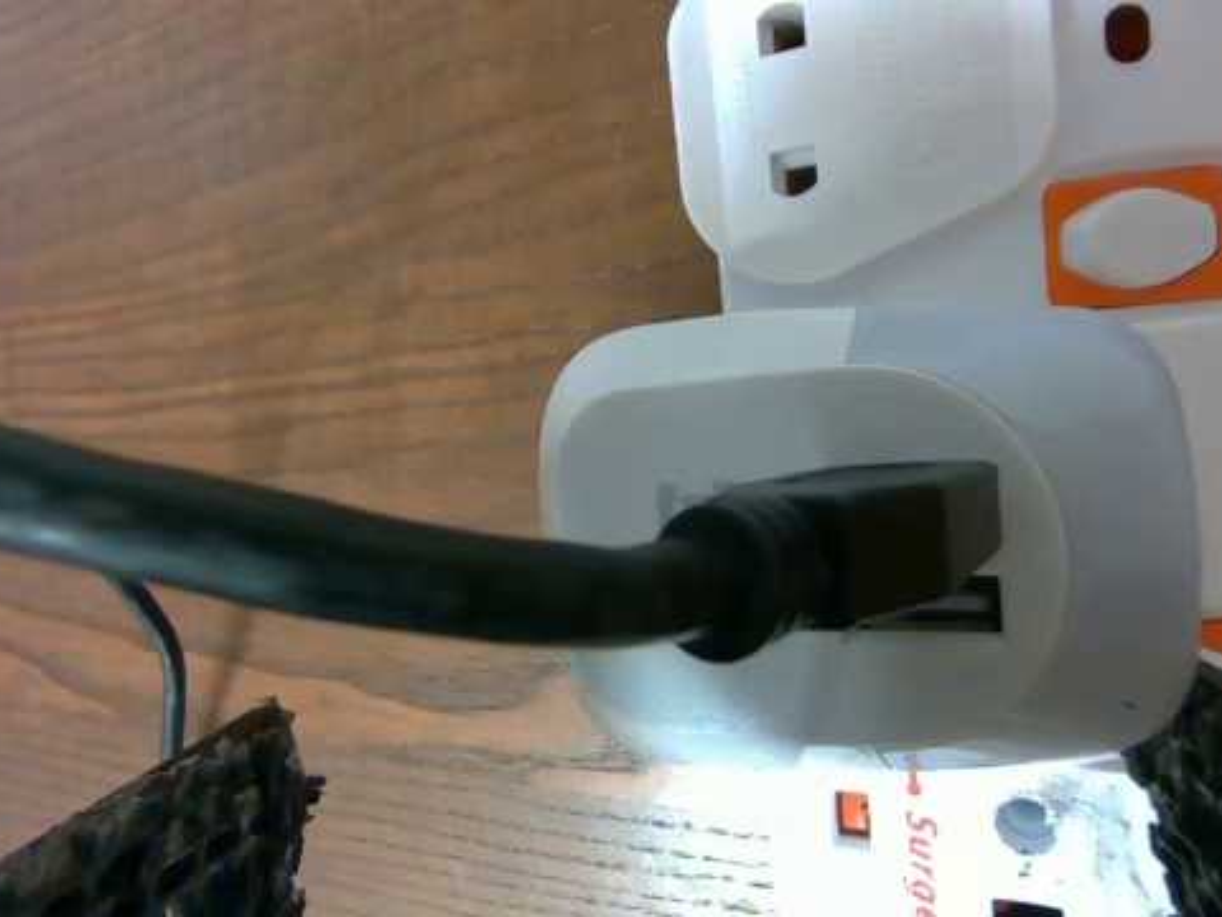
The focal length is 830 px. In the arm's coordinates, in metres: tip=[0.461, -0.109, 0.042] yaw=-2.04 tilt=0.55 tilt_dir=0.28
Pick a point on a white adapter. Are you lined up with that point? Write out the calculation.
White adapter: pixel (734, 398)
Spot straight below the gripper: (683, 758)
Offset right in the image ≈ 0.009 m
Offset up in the image ≈ 0.040 m
Image right, in the arm's axes = (cos(yaw), sin(yaw)) = (cos(-2.04), sin(-2.04)) = (-0.452, -0.892)
Image up, in the arm's axes = (-sin(yaw), cos(yaw)) = (0.892, -0.452)
Move = offset right * image right + offset up * image up = 0.009 * (-0.452, -0.892) + 0.040 * (0.892, -0.452) = (0.032, -0.026) m
Goal = tip + move = (0.461, -0.109) + (0.032, -0.026) = (0.493, -0.135) m
Distance to move = sqrt(0.032^2 + (-0.026)^2) = 0.041 m
Lined up (within 0.02 m)? 0.041 >= 0.02, so no
